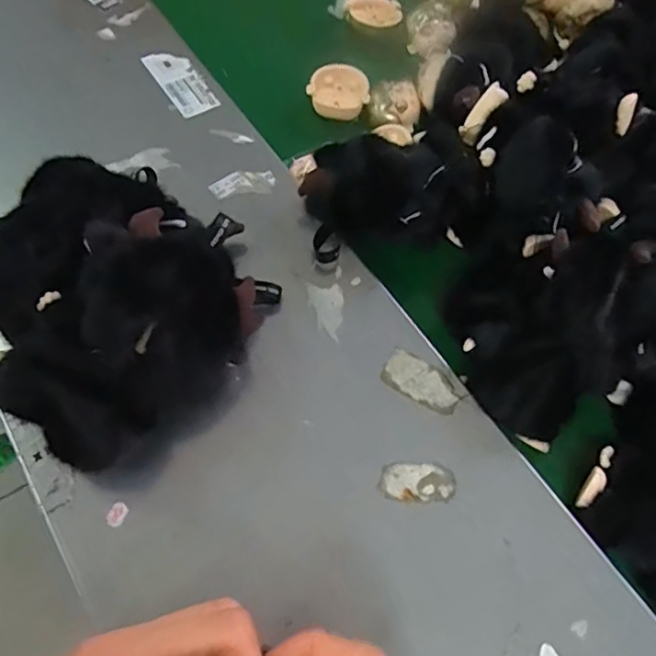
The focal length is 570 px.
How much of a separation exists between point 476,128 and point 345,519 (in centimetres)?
29.4

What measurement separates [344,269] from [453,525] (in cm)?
17.3

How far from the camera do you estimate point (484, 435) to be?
0.34m

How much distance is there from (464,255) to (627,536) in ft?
0.68

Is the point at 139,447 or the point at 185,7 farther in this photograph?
the point at 185,7

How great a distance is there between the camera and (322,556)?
0.990ft

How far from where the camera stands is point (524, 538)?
0.31 metres

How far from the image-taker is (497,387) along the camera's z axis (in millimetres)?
342

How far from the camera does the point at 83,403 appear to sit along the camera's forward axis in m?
0.28

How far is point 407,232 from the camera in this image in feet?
1.26

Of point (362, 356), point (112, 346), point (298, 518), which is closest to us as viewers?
point (112, 346)

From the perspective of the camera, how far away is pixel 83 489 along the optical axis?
312 millimetres

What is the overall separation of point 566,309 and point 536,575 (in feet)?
0.47

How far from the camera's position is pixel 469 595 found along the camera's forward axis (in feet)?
0.98

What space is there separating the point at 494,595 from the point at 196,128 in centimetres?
37.6

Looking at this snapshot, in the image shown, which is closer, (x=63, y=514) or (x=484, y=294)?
(x=63, y=514)

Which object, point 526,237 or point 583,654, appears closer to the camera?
point 583,654

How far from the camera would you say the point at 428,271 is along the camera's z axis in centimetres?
42.2

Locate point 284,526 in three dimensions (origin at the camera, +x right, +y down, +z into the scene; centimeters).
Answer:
(-2.3, 10.7, 30.8)

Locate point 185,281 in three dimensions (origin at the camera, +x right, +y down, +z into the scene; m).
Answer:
(-0.073, -0.024, 0.293)

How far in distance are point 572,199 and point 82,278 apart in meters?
0.30

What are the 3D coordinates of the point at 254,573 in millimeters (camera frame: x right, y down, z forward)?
(-38, 127, 296)

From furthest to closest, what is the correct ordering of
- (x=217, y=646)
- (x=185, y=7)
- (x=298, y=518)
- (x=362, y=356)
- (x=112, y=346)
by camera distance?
(x=185, y=7) → (x=362, y=356) → (x=298, y=518) → (x=112, y=346) → (x=217, y=646)
